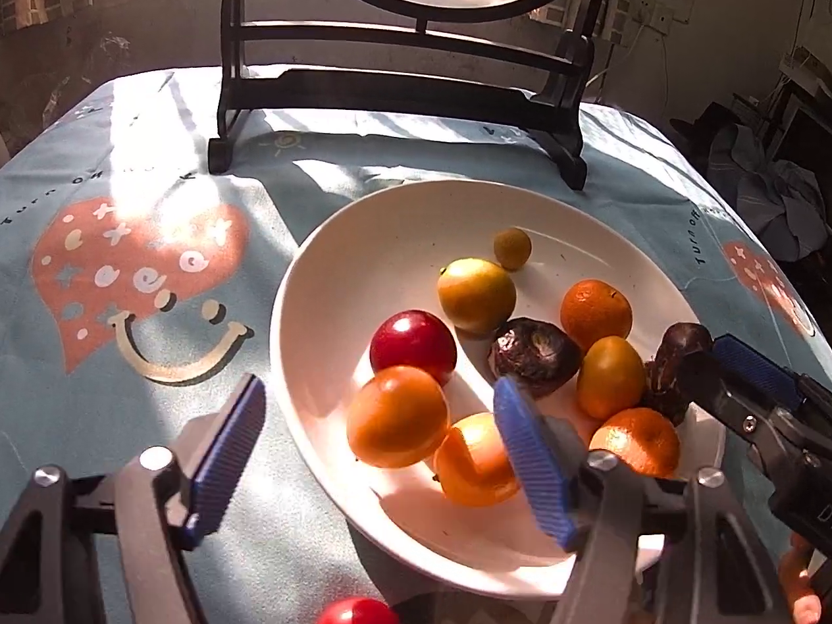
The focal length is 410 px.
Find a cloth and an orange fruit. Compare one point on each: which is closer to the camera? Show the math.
Cloth: at (47, 264), depth ≈ 19.9 cm
Orange fruit: at (397, 418), depth ≈ 14.4 cm
Comparison: 14.4 < 19.9
Closer: orange fruit
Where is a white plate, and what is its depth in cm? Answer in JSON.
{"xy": [376, 258], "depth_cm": 23.6}
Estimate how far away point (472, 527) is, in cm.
13.7
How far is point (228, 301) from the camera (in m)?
0.22
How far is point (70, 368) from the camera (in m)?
0.16
